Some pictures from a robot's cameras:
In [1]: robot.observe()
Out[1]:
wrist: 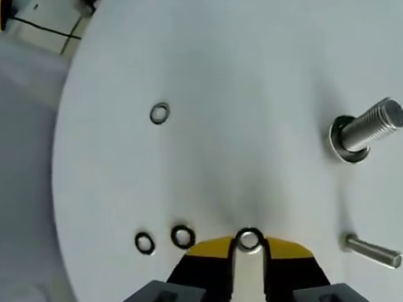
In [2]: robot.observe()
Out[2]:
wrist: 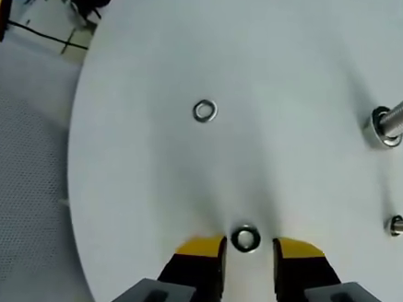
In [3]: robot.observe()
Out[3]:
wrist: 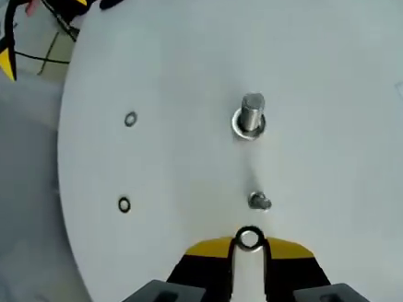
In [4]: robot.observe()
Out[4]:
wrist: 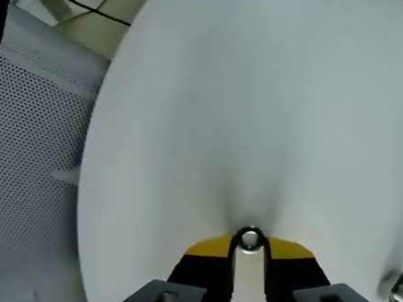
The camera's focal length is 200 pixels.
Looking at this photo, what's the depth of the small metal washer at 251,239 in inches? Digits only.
4.5
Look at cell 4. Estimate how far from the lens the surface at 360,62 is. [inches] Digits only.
4.8
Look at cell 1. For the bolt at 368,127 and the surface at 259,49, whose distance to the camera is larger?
surface at 259,49
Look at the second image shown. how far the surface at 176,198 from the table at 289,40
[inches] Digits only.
6.8
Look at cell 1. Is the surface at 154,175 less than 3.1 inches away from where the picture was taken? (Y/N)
N
